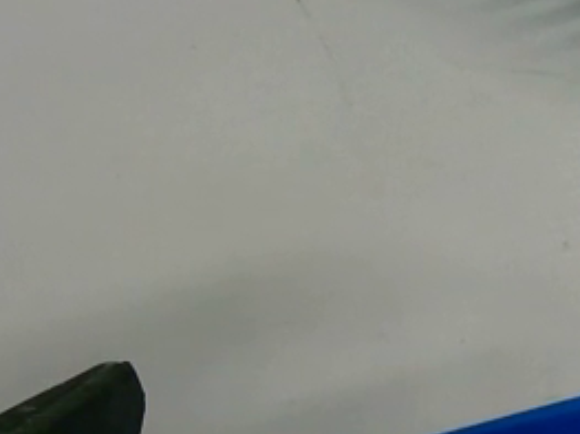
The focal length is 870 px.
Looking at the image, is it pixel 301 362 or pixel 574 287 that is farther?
pixel 301 362

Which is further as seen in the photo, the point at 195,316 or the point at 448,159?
the point at 195,316

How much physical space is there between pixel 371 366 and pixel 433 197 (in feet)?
0.184

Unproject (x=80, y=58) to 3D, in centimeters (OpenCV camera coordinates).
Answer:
(-6.7, -5.1, 29.5)

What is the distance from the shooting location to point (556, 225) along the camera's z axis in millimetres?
251

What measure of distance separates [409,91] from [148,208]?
3.60 inches

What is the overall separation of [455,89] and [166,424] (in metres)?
0.141

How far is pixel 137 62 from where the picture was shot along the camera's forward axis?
28.9 centimetres

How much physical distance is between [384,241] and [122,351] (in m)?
0.094

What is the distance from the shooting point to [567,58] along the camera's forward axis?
0.827ft

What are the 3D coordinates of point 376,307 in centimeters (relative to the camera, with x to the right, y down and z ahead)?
(2.7, 2.8, 26.6)

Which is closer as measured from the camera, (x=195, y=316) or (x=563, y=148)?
(x=563, y=148)

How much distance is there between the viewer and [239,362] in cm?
27.7

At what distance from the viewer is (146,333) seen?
0.286m

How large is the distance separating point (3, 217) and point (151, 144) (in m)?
0.057

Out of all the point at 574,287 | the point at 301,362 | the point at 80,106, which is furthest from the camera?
the point at 80,106

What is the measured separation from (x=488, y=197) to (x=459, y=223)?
1.2cm

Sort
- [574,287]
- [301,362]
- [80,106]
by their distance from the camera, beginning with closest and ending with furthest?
[574,287] → [301,362] → [80,106]

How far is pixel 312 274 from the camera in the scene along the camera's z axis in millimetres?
272

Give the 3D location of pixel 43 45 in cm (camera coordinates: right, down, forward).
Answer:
(-7.9, -5.5, 29.9)

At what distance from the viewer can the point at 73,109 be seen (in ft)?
0.968

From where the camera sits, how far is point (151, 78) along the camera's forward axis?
0.288 meters

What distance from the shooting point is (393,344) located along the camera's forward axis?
0.866ft
